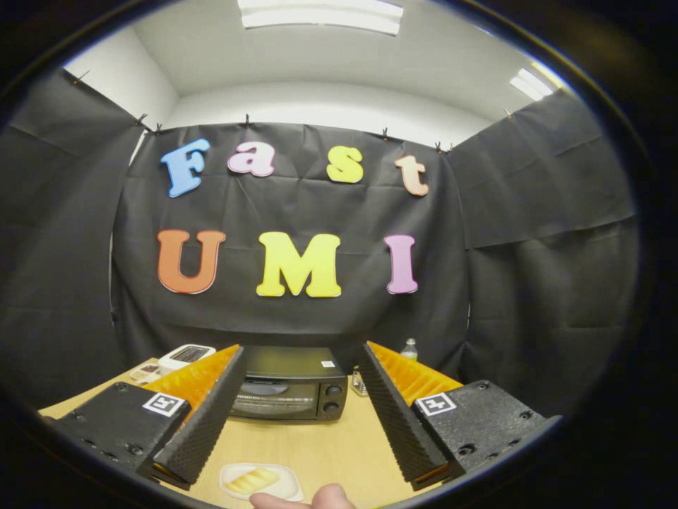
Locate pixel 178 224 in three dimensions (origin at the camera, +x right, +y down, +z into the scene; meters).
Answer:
(-0.709, -0.165, 0.847)

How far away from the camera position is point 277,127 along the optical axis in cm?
111.9

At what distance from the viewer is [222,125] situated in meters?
1.043

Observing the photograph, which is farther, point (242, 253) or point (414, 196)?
point (414, 196)

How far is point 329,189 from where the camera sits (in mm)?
1090

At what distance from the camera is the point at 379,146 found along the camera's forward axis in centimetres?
127.1

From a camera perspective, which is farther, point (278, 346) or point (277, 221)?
point (277, 221)

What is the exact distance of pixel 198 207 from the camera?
0.901 metres

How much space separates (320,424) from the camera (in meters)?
0.425

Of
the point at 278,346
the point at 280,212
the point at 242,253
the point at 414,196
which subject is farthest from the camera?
the point at 414,196

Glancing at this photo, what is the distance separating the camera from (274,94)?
124.8cm

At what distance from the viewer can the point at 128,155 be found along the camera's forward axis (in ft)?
2.328

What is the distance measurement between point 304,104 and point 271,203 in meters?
0.967

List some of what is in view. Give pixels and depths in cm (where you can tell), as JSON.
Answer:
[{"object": "white plate", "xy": [283, 489]}, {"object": "small dish", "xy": [146, 371], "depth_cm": 49.5}, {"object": "black toaster oven", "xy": [289, 384], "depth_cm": 40.7}, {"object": "clear bottle", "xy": [409, 348]}, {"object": "wooden table", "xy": [335, 452]}]

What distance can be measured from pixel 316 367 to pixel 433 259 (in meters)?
0.859

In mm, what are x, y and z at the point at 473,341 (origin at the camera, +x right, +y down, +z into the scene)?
(697, 477, 942)

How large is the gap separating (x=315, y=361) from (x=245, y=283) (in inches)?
19.06

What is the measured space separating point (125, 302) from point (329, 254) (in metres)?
0.971
